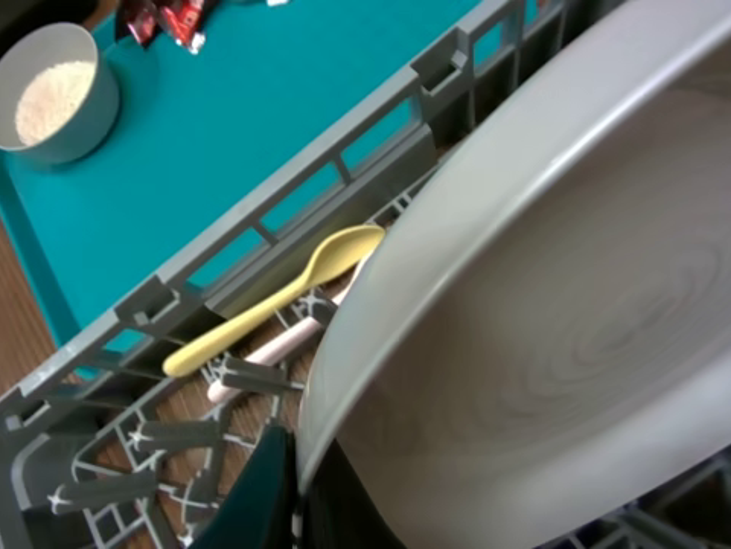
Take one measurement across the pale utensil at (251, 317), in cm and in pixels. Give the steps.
Actual size ≈ 15.3 cm
Endpoints: (173, 376), (374, 225)
Size in the image = sqrt((374 - 173)^2 + (376 - 225)^2) = 251 px
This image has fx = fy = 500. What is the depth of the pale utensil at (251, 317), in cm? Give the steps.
Depth = focal length * actual size / size in the image = 500 * 15.3 / 251 = 30.5 cm
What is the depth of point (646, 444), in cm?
16.9
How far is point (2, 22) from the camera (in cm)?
52.1
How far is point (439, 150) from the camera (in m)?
0.295
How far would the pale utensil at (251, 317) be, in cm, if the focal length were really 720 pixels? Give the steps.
Depth = focal length * actual size / size in the image = 720 * 15.3 / 251 = 43.9 cm
